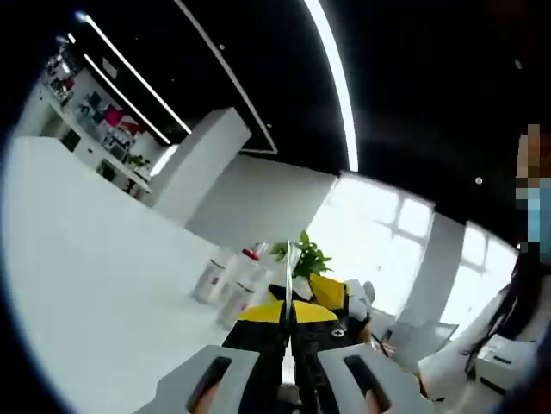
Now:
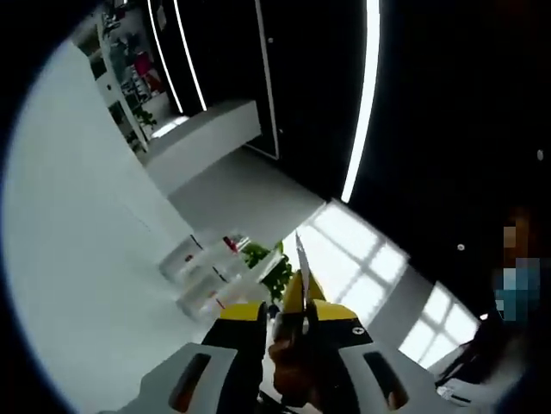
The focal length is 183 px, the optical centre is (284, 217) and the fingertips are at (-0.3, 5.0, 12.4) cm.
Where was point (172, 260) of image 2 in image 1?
[201, 286]
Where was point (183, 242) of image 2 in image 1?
[207, 268]
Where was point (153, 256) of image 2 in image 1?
[181, 286]
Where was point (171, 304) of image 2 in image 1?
[210, 325]
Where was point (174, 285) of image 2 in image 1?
[210, 307]
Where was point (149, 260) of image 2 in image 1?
[178, 290]
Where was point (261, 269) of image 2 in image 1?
[283, 270]
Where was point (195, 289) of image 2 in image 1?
[228, 305]
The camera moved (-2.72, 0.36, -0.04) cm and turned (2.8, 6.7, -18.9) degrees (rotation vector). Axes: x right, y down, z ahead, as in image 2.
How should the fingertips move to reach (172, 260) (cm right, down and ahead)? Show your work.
In image 1: (201, 286)
Lens distortion: too large to triangulate
Depth by eye ≈ 26.8 cm
Right of the camera ≈ -19.4 cm
Down from the camera ≈ 7.5 cm
From the fingertips = (right, down, depth) − fingertips = (-19.4, 7.5, 26.8) − (-0.3, 5.0, 12.4) = (-19.1, 2.5, 14.4) cm
Between the fingers? no
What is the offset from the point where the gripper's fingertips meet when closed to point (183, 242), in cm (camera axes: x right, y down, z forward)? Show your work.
In image 1: (207, 268)
Lens distortion: too large to triangulate
Depth by eye ≈ 28.3 cm
Right of the camera ≈ -17.5 cm
Down from the camera ≈ 4.4 cm
From the fingertips = (right, down, depth) − fingertips = (-17.5, 4.4, 28.3) − (-0.3, 5.0, 12.4) = (-17.2, -0.6, 15.9) cm
Between the fingers? no
